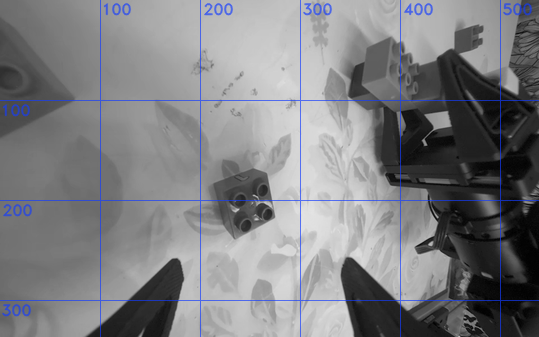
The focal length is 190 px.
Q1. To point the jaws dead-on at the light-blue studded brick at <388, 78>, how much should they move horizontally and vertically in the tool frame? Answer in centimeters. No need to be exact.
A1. 10 cm to the right; 8 cm up.

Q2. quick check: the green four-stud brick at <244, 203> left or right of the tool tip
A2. Left.

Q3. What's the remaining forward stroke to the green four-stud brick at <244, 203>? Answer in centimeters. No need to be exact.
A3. About 3 cm.

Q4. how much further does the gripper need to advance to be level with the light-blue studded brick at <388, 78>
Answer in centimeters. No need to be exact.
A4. About 10 cm.

